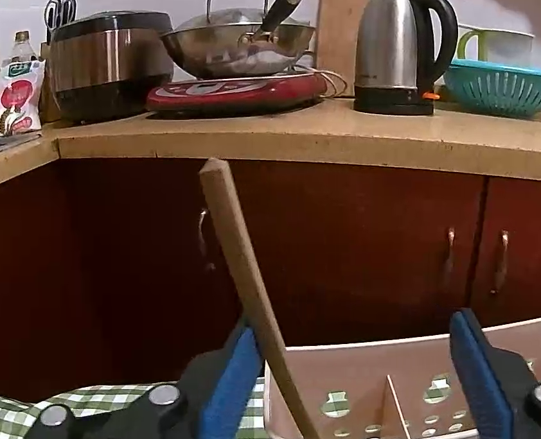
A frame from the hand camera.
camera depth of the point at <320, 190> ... 522mm.
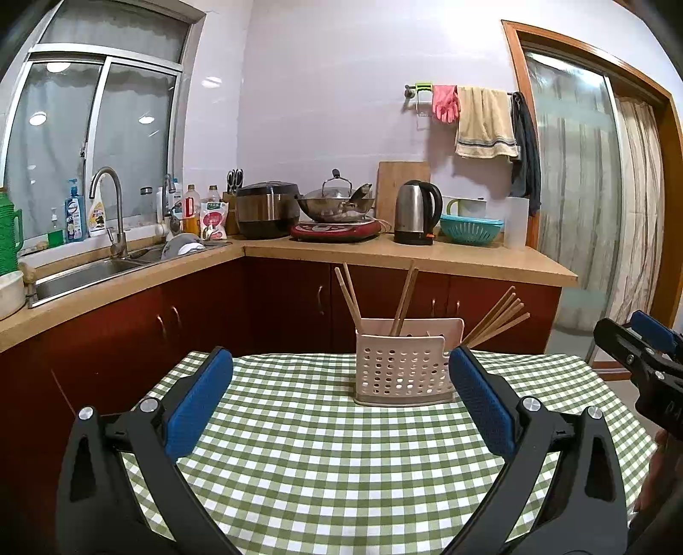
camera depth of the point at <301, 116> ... 1303mm.
